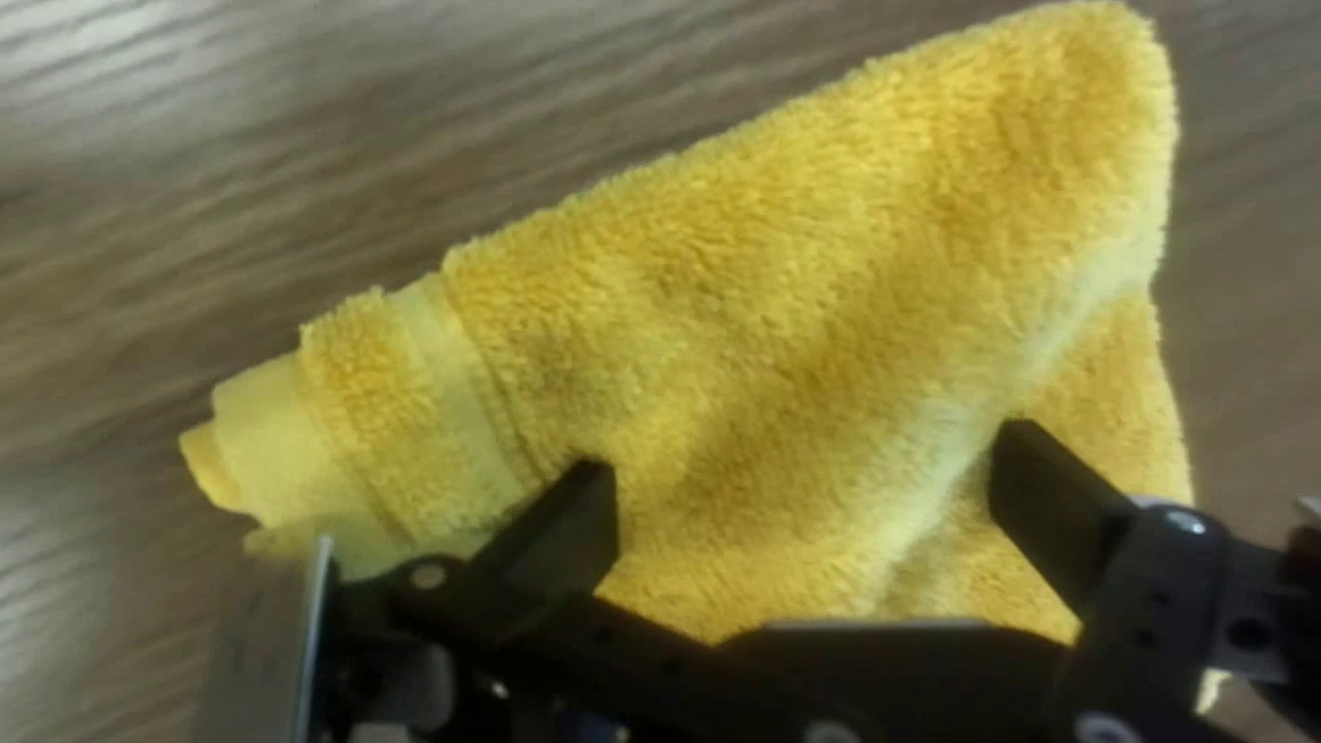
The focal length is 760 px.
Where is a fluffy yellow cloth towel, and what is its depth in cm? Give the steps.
Position in the image: (768, 326)
Edges: (298, 348), (1155, 316)
Size in the image = √((1155 - 298)² + (348 - 316)²) = 858 px
Real size ≈ 15.5 cm
Depth = focal length × real size / size in the image = 760 × 15.5 / 858 = 13.7 cm
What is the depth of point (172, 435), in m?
0.14
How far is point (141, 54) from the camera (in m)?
0.12
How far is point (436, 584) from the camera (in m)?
0.10
